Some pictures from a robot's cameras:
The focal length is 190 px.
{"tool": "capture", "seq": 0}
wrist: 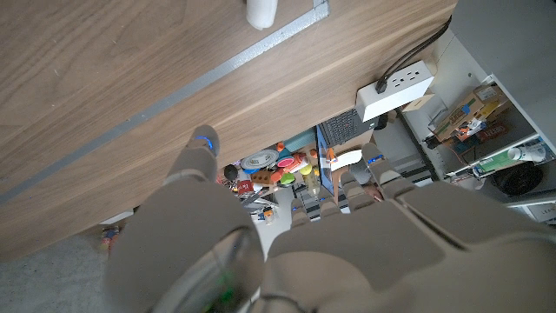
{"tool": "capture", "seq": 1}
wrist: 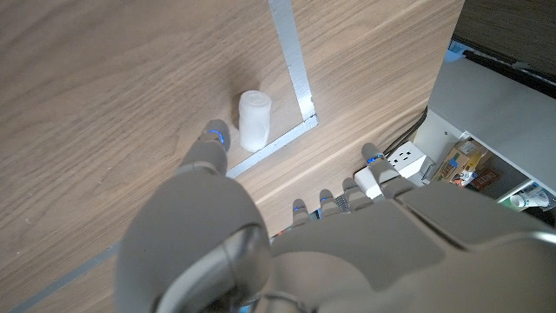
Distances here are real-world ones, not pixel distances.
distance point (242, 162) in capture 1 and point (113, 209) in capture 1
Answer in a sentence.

It's about 16.6 cm.

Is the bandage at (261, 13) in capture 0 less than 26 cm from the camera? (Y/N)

Y

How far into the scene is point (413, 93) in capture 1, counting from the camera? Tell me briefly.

Estimated at 31.6 cm.

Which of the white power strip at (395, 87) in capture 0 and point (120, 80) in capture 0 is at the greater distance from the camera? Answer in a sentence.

It's the white power strip at (395, 87) in capture 0.

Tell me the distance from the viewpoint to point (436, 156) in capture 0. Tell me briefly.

183.9 cm.

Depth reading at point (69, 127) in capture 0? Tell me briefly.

29.9 cm, roughly.

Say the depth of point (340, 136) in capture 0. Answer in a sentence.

That's 79.6 cm.

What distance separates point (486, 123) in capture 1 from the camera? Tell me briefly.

Roughly 113.3 cm from the viewpoint.

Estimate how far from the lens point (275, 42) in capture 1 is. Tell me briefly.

17.9 cm, roughly.

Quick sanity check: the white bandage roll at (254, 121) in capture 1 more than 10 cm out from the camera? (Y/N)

Y

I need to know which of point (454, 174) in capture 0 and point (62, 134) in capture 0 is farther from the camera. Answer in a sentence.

Point (454, 174) in capture 0 is the farther one.

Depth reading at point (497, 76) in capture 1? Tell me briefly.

Roughly 124.7 cm.

